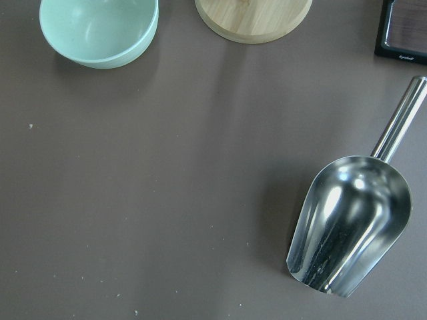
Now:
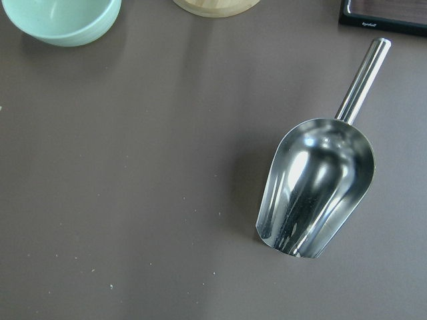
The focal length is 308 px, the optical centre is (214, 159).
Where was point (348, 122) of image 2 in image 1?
[385, 160]
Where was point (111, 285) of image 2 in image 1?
[136, 311]
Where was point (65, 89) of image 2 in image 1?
[96, 109]
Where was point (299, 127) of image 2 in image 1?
[335, 162]
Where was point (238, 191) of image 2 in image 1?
[267, 222]
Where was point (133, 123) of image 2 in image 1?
[163, 147]
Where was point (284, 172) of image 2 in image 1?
[317, 206]
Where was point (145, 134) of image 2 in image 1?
[174, 159]
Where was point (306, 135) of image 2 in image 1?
[341, 169]
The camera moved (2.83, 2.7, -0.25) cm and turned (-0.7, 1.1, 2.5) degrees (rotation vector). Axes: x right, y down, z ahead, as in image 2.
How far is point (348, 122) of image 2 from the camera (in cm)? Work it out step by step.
In image 1: (385, 160)
Lens distortion: small
Without the rotation = (385, 160) rotated by (0.7, -1.1, -2.5) degrees = (377, 149)
Disparity in x = 377 − 348 = 29 px
Pixels from centre = 377 − 214 = 163 px
Depth = (focal length × move right − pixels from centre × move ahead) ÷ disparity = (308 × 2.83 − 163 × (-0.25)) ÷ 29 = (871.64 − (-40.75)) ÷ 29 = 912.39 ÷ 29 = 31.5 cm
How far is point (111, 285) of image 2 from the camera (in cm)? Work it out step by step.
In image 1: (136, 311)
Lens distortion: small
Without the rotation = (136, 311) rotated by (0.7, -1.1, -2.5) degrees = (137, 310)
Disparity in x = 137 − 111 = 26 px
Pixels from centre = 137 − 214 = -77 px
Depth = (focal length × move right − pixels from centre × move ahead) ÷ disparity = (308 × 2.83 − (-77) × (-0.25)) ÷ 26 = (871.64 − 19.25) ÷ 26 = 852.39 ÷ 26 = 32.8 cm
